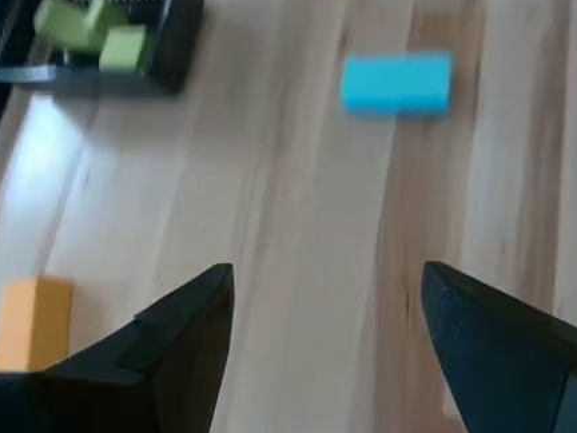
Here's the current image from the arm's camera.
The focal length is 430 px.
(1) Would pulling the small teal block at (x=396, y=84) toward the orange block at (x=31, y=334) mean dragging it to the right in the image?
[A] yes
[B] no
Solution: B
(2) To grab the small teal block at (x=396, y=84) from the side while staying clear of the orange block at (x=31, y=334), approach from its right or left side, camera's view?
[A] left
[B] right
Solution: B
